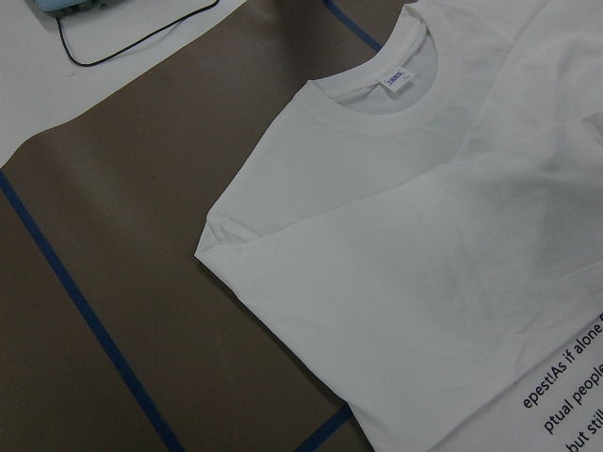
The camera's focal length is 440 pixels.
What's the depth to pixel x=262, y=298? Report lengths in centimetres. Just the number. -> 38.7
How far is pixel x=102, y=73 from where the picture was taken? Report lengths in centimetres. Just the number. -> 62.3
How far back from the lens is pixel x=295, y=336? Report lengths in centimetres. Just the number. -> 37.3
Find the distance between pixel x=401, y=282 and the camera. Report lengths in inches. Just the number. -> 15.1
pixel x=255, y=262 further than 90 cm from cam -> nope
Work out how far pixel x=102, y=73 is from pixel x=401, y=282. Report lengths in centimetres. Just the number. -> 51.7
